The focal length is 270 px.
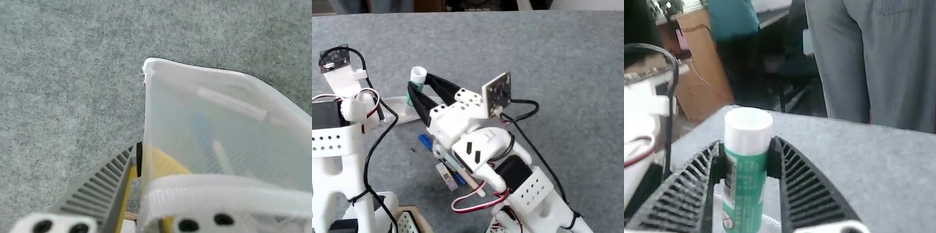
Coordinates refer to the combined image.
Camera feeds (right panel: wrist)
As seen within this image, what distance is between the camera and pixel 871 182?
43.2cm

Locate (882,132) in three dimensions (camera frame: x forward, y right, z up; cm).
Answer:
(53.7, 19.4, -3.0)

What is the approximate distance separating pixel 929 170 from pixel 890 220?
0.12m

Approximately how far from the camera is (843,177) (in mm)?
454

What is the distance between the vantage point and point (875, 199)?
1.317 feet

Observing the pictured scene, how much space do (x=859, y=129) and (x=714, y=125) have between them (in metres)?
0.38

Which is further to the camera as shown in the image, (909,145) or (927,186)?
(909,145)

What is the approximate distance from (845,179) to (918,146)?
0.465 feet

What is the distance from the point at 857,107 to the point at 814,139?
293 mm

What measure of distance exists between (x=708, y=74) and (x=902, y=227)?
1591 mm

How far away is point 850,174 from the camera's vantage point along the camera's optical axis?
45.7 cm

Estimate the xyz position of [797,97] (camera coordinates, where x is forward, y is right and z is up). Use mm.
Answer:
(1789, 114, 122)

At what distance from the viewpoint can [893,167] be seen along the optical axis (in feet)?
1.48

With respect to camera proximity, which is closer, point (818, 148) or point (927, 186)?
point (927, 186)

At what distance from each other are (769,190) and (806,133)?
17.5 cm

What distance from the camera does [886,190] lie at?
1.355 ft

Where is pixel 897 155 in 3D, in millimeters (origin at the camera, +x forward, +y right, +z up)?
(473, 196, -66)

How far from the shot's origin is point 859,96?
31.05 inches

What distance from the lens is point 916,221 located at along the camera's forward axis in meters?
0.36

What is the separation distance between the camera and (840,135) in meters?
0.56
